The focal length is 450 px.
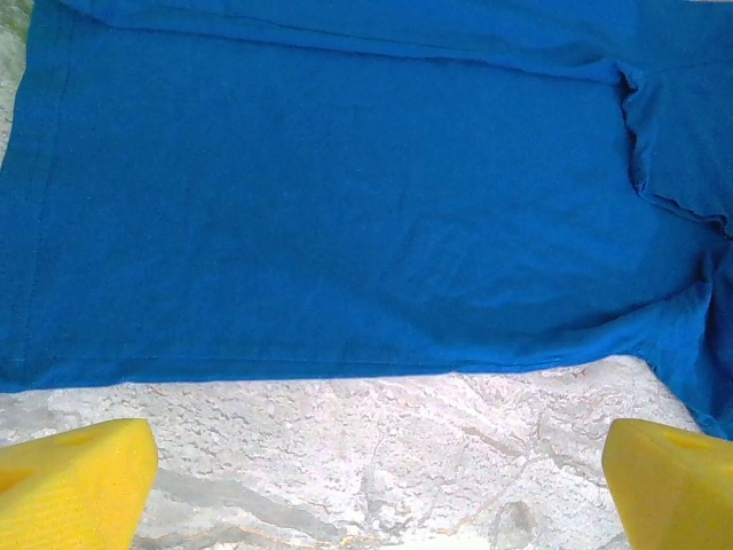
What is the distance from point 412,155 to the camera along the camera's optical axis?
29.4cm

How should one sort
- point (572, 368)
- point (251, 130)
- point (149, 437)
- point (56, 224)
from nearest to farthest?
point (149, 437), point (56, 224), point (251, 130), point (572, 368)

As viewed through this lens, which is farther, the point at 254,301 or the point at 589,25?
the point at 589,25

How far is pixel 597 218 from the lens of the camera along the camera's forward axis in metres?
0.338

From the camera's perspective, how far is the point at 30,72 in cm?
22.7

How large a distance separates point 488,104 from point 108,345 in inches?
11.13

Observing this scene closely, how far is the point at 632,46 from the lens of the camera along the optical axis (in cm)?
37.1

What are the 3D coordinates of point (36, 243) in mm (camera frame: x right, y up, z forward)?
(-164, 16, 216)

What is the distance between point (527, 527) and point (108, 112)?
34.6cm

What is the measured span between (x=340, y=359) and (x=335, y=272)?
5.0 centimetres

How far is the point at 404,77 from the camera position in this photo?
301mm

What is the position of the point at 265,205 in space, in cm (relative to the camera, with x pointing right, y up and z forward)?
(-6.1, 4.0, 25.6)

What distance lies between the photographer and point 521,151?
0.323 metres

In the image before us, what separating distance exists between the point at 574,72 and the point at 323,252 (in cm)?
24.7

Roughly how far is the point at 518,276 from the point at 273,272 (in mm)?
164

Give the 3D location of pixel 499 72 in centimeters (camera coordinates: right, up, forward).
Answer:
(9.4, 14.9, 32.8)

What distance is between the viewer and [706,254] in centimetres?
36.8

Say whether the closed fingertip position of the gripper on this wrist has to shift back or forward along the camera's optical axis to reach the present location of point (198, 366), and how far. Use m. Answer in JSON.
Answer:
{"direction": "forward", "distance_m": 0.138}

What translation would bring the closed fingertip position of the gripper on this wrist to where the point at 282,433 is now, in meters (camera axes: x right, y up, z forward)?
(-0.050, -0.050, 0.149)

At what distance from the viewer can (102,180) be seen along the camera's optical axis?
0.757 ft

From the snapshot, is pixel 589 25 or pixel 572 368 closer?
pixel 572 368

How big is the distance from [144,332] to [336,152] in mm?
148

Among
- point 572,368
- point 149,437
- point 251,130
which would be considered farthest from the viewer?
point 572,368

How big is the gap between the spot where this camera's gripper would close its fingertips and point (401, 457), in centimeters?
18.4

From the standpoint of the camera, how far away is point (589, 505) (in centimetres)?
30.0

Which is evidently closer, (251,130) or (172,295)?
(172,295)

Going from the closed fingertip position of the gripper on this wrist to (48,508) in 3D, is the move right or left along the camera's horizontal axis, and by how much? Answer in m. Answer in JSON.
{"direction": "left", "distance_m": 0.049}
